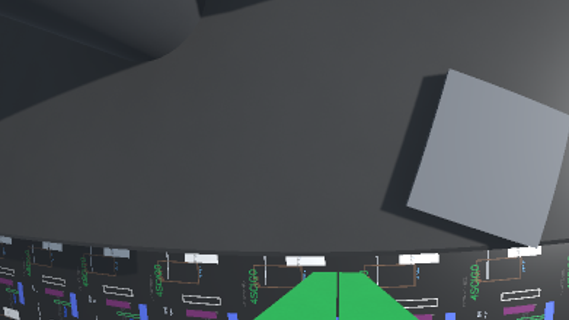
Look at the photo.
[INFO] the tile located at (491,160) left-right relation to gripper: right
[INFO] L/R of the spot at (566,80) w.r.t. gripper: right
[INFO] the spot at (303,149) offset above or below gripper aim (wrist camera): 3.2 cm up
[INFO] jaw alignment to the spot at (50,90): 14.1 cm to the left, 5.9 cm up
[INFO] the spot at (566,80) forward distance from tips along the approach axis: 4.3 cm
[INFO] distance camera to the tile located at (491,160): 13.0 cm
